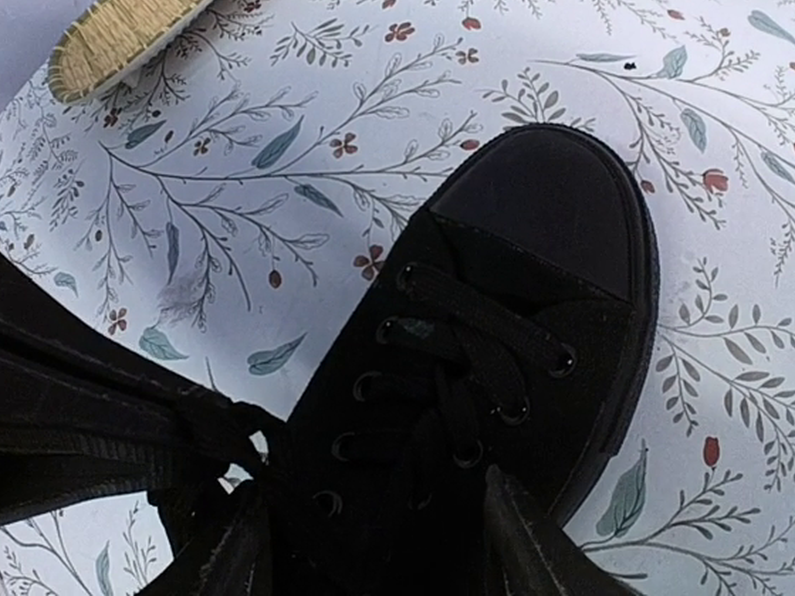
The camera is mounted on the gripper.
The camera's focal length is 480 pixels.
Is the right half of the image free of the part of the floral cloth at (x=215, y=209)?
Yes.
Taking x to grow rightward, would the offset dx = x_object - x_centre for the floral cloth at (x=215, y=209) be negative or positive?
Negative.
